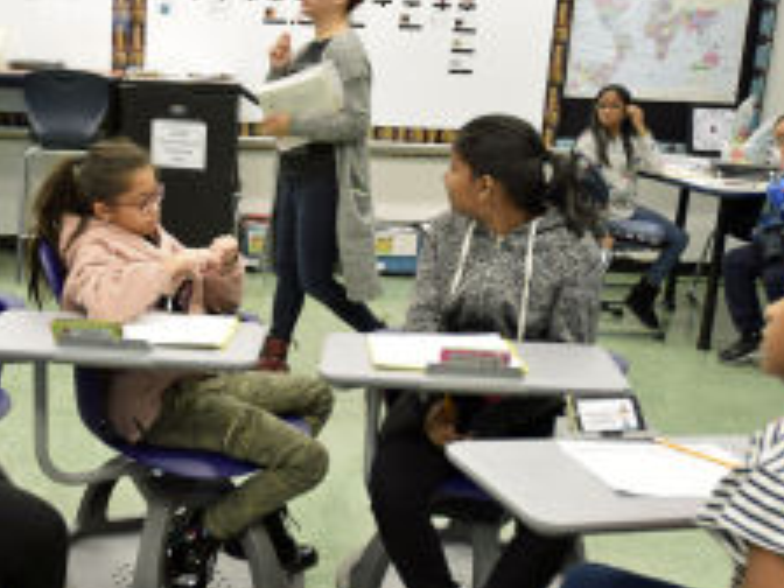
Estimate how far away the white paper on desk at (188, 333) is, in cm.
226.8
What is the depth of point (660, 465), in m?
1.701
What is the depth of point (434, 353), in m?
2.215
